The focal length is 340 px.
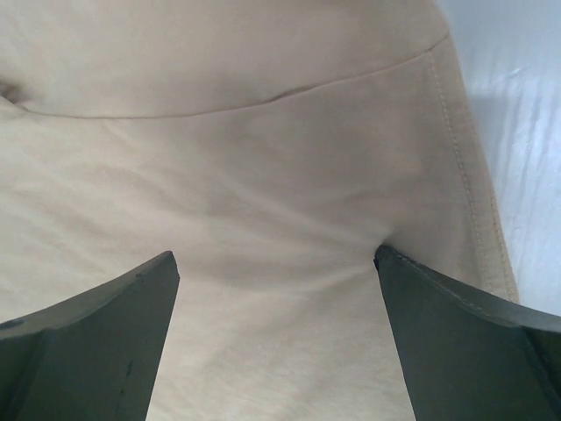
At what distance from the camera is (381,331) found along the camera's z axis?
6.41 inches

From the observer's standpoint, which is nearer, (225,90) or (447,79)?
(447,79)

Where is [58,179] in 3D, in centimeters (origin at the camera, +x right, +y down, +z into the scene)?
(-13.0, -2.2, 19.7)

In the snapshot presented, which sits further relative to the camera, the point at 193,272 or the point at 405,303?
the point at 193,272

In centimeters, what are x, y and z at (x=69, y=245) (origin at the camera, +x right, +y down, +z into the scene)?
(-12.9, 1.7, 20.7)

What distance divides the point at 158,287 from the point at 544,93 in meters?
0.152

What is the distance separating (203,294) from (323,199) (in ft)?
0.286

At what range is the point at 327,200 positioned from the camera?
149 millimetres

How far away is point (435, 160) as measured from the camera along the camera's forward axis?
0.134 m

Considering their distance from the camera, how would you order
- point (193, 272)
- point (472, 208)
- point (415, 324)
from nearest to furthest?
point (415, 324) → point (472, 208) → point (193, 272)

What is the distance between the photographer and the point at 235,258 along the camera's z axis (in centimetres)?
17.3

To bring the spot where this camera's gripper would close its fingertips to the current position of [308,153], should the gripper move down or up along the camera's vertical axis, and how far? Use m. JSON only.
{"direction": "up", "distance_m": 0.045}

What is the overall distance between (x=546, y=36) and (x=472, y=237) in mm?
74

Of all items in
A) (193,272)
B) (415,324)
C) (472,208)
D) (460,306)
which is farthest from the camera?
(193,272)

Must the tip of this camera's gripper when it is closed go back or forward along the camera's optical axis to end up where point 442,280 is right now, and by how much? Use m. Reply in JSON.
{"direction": "back", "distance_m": 0.048}

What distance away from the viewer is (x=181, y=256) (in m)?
0.183

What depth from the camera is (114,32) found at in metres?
0.161

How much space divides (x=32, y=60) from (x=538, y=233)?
0.259m

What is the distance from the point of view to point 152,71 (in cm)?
16.0

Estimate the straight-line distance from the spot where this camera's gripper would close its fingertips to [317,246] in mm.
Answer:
21

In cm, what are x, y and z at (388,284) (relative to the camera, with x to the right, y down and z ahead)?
(4.3, 2.7, 13.5)

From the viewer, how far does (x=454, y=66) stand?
4.79 inches

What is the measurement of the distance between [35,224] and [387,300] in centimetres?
21.3

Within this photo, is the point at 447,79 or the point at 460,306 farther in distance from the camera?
the point at 447,79

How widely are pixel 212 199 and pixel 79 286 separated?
0.121 meters

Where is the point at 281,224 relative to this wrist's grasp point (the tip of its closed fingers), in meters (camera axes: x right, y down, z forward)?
(0.002, -0.014, 0.010)

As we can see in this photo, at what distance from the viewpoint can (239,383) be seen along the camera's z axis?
0.655 feet
